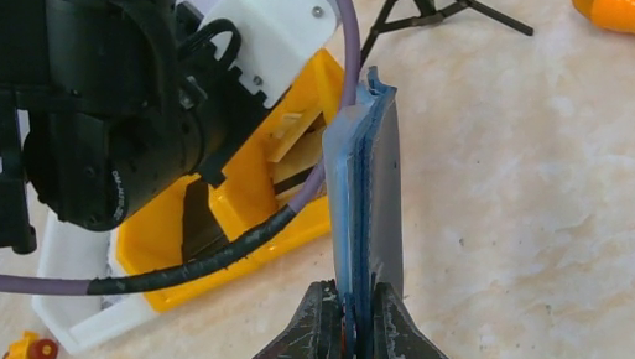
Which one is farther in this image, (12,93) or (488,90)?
(488,90)

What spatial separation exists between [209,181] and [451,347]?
0.664ft

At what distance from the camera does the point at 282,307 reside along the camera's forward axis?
46.7 centimetres

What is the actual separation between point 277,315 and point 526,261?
218 millimetres

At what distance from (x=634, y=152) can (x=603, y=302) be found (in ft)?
0.365

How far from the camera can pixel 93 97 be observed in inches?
9.21

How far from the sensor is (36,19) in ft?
0.713

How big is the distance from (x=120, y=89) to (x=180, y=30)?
98 millimetres

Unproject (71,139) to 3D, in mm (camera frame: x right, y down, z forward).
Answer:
(-106, -17, 245)

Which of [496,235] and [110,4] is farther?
[496,235]

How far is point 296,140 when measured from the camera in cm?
52.9

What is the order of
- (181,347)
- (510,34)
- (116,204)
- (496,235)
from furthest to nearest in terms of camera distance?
1. (181,347)
2. (510,34)
3. (496,235)
4. (116,204)

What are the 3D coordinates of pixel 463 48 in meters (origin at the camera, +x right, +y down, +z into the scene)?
(0.137, -0.121, 0.497)

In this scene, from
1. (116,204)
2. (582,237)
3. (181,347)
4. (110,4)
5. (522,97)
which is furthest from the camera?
(181,347)

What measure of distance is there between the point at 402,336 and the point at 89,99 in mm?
186

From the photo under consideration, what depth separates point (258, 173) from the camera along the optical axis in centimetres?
51.5

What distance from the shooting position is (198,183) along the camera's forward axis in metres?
0.606

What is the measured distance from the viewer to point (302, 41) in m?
0.299

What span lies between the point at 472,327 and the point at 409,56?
0.284 meters

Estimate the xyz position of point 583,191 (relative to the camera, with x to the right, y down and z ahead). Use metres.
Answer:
(0.190, 0.008, 0.363)

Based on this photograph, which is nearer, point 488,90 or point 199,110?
point 199,110

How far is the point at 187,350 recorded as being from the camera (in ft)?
1.666

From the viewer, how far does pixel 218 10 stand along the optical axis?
30.9 centimetres
